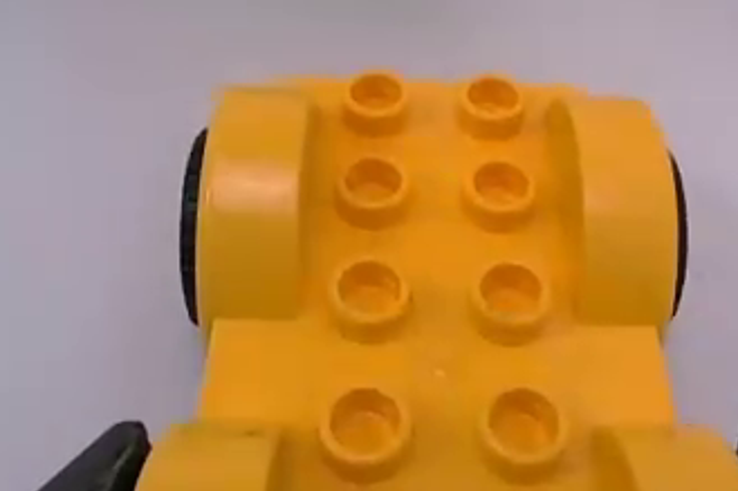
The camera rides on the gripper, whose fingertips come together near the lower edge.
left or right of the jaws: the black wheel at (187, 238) left
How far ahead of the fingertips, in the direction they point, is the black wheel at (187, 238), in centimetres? 2.2cm
